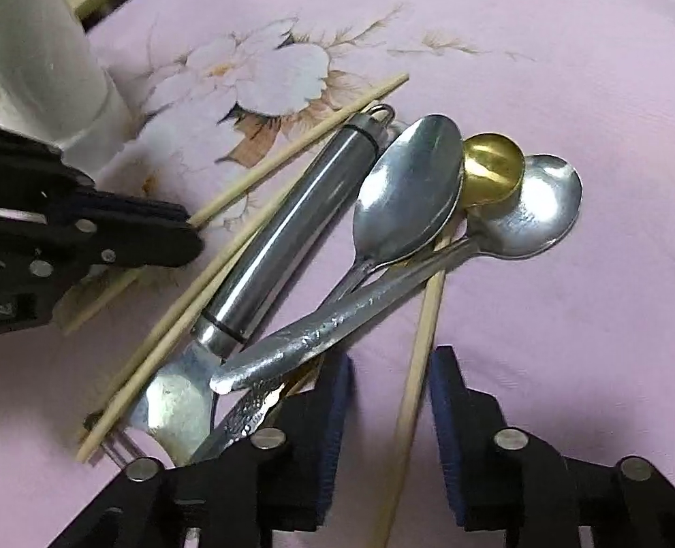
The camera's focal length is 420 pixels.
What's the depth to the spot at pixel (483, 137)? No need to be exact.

about 13 centimeters

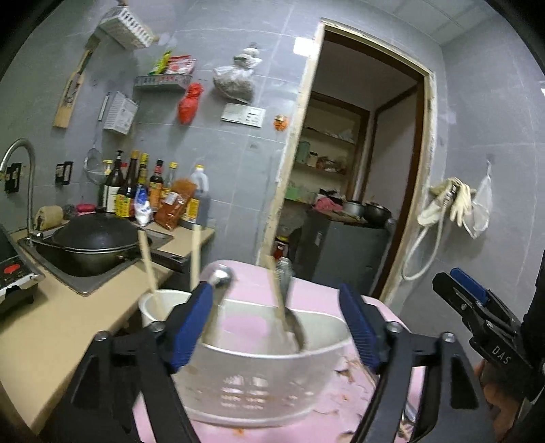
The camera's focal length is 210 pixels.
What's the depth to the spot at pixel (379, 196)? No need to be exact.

about 159 centimeters

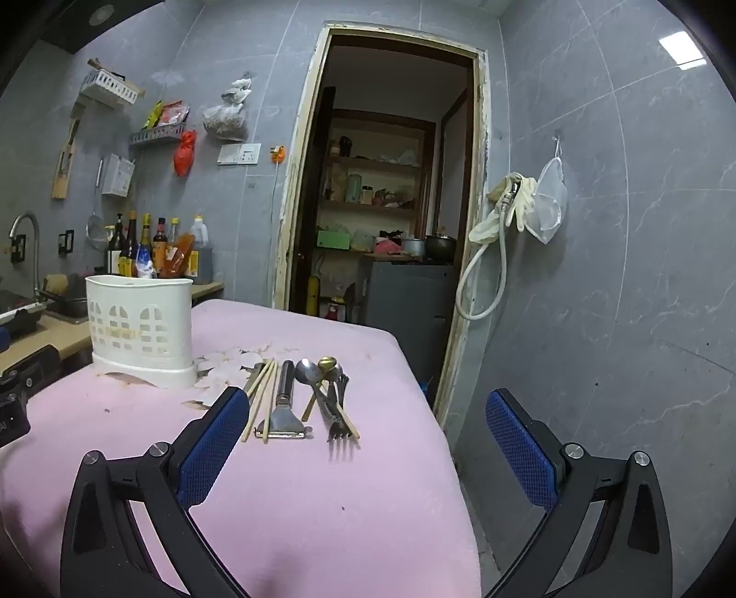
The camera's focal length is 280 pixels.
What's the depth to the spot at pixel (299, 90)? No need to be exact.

about 85 centimeters

